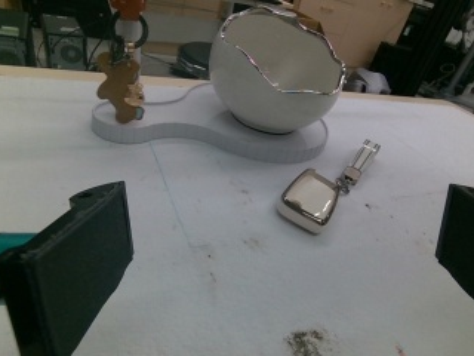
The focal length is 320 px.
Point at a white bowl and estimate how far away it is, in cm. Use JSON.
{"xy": [276, 67], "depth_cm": 37.2}
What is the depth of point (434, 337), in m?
0.193
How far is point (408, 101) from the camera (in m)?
0.635
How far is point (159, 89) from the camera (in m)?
0.376
